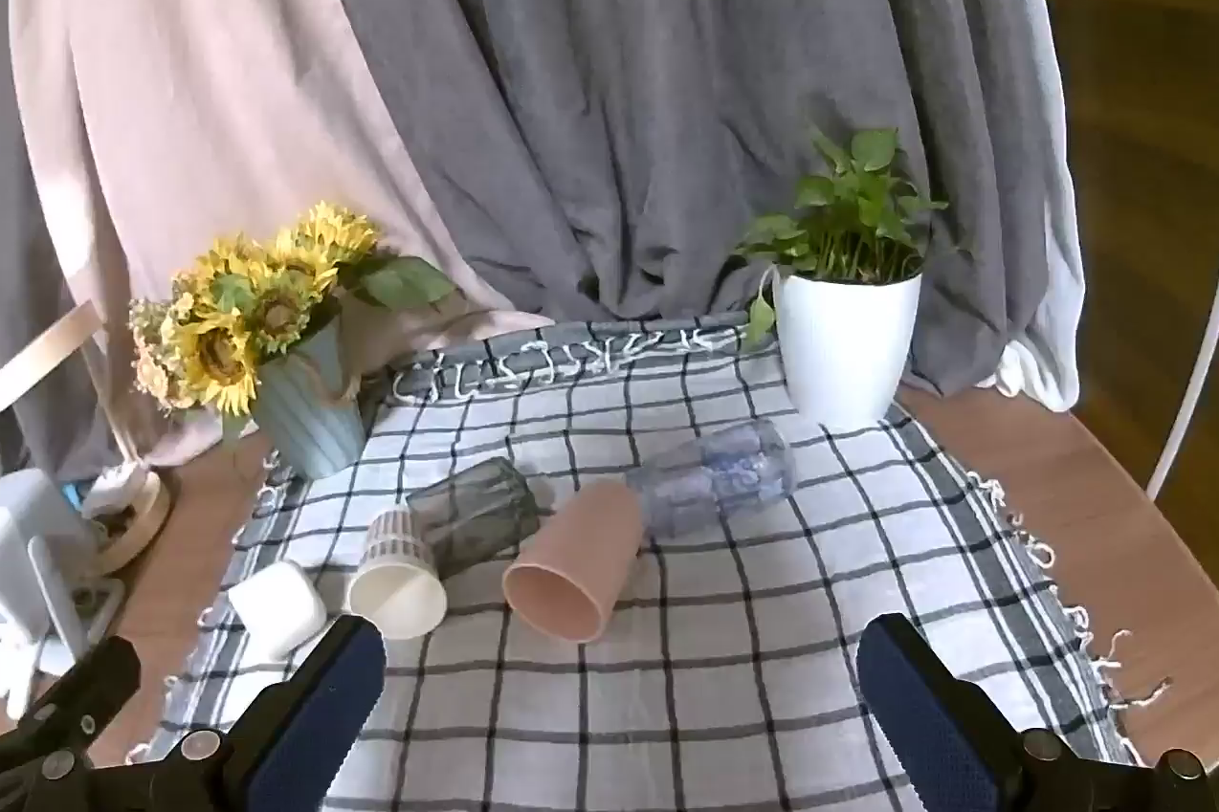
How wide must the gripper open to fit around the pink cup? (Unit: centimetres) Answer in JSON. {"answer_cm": 6.6}
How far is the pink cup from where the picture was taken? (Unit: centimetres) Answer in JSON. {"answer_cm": 39.7}
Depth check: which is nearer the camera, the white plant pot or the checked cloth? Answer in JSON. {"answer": "checked cloth"}
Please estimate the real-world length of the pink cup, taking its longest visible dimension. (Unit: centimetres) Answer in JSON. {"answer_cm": 11.9}
